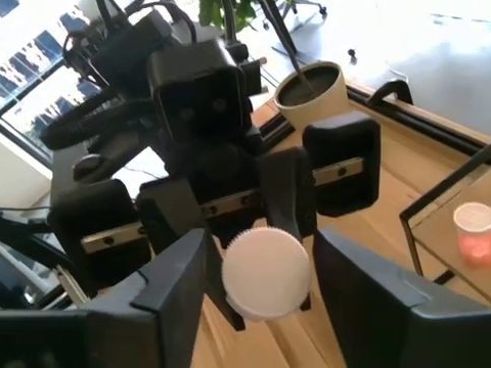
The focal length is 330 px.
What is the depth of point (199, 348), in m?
0.544
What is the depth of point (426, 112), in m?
0.605
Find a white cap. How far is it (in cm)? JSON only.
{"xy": [265, 273], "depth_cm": 10.0}
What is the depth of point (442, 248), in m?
0.310
